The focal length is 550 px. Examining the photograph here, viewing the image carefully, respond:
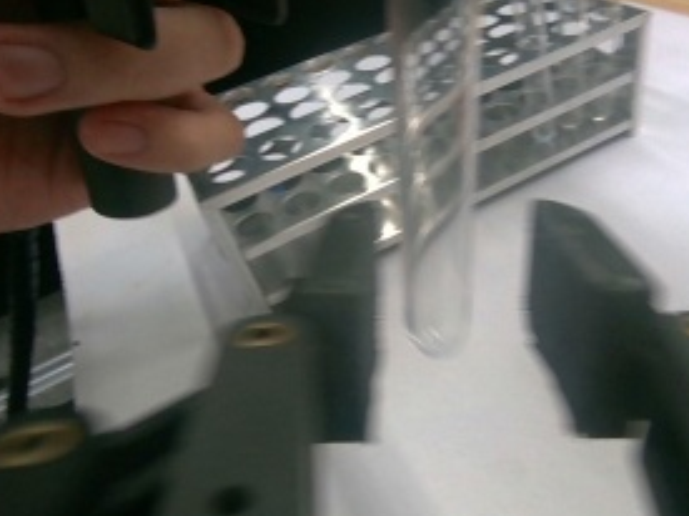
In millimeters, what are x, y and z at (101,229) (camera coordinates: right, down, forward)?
(-156, -19, 376)

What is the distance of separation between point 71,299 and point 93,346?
4.9 cm

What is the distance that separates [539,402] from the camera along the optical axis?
199mm

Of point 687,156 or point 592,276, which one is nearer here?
point 592,276

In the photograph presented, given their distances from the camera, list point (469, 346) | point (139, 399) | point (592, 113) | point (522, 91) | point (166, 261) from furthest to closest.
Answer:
1. point (166, 261)
2. point (592, 113)
3. point (522, 91)
4. point (139, 399)
5. point (469, 346)

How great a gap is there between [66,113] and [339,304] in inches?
5.28

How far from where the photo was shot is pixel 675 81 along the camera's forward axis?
0.339m

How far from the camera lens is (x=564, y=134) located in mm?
294

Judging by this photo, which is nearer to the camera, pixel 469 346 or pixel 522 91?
pixel 469 346

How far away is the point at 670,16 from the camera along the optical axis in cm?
41.4

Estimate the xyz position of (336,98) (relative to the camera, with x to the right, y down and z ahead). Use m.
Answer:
(-0.003, -0.077, 0.267)

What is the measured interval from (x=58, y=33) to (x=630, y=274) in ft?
0.401

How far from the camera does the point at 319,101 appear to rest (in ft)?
0.884

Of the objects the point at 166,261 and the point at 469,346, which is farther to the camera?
the point at 166,261

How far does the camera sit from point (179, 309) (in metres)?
0.295

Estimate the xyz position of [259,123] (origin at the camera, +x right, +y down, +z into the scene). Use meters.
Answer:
(-0.039, -0.064, 0.265)

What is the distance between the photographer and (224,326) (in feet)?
0.907

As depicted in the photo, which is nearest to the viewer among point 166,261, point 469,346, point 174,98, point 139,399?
point 174,98

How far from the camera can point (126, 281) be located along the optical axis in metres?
0.324

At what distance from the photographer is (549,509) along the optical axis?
0.170 m

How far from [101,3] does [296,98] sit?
0.559ft

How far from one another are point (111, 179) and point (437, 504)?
14.6cm

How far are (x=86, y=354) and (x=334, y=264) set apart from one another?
243 mm
